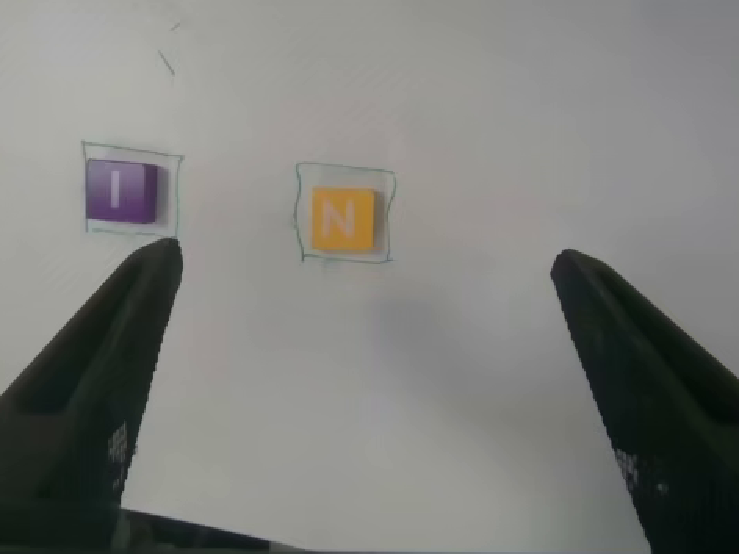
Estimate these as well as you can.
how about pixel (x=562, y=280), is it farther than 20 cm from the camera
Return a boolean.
false
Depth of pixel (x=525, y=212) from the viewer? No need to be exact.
26 cm
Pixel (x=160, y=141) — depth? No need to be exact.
25 cm
